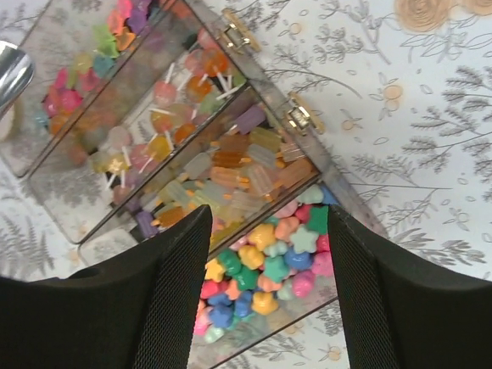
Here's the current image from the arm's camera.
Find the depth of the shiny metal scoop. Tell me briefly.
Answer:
Roughly 22.1 cm.
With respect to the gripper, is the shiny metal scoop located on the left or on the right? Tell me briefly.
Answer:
The answer is left.
